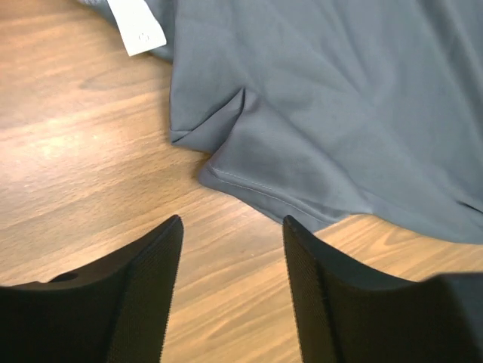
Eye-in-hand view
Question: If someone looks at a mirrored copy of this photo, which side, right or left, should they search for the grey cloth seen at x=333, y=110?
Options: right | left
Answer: left

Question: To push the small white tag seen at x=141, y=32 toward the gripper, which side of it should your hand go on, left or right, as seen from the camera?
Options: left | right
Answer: left

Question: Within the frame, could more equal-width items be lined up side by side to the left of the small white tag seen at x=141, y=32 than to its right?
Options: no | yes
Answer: no

